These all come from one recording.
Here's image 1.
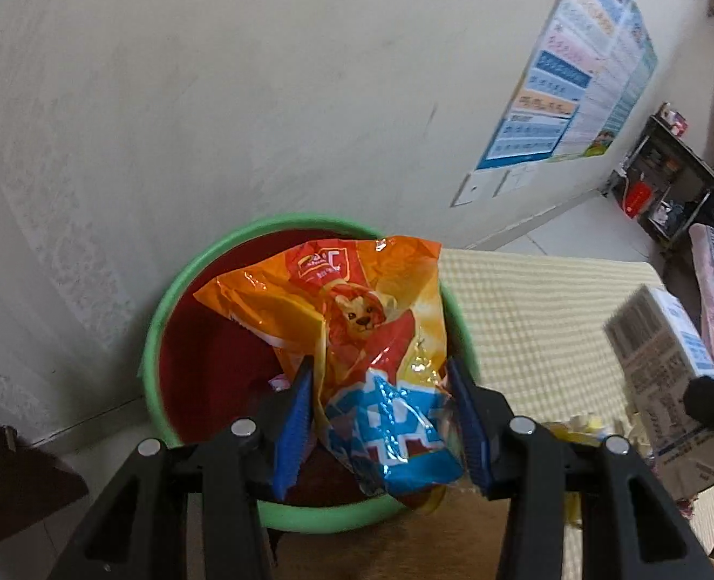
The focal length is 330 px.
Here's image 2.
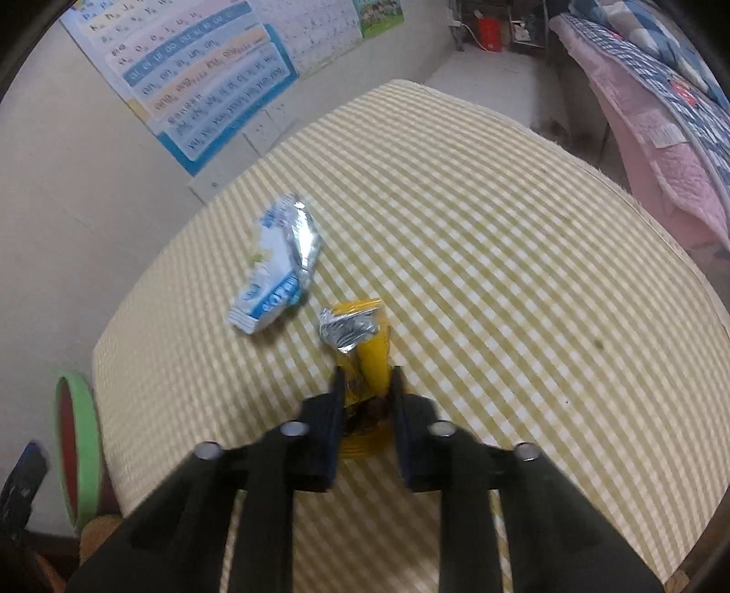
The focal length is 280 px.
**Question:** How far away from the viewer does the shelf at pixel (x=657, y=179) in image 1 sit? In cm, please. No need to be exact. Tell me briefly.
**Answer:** Estimated at 153 cm.

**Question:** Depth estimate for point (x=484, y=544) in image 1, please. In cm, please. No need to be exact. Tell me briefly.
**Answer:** Roughly 13 cm from the viewpoint.

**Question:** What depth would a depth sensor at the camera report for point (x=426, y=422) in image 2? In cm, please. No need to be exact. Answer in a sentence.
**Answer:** That's 8 cm.

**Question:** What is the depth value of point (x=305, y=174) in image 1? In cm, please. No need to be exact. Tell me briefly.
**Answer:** 38 cm from the camera.

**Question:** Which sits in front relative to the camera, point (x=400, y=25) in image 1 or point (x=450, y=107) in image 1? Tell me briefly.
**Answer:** Point (x=400, y=25) in image 1.

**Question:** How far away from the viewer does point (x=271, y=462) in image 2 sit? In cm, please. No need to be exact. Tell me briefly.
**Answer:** Estimated at 6 cm.

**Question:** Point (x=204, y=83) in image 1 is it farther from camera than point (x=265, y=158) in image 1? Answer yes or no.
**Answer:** No

